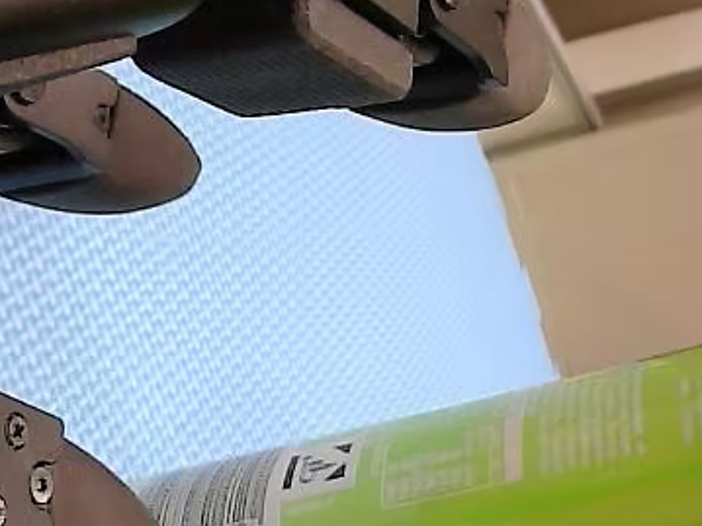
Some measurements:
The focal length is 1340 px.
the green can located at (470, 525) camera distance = 0.22 m
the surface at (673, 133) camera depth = 2.41 m
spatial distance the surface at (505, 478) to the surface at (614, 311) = 2.29 m
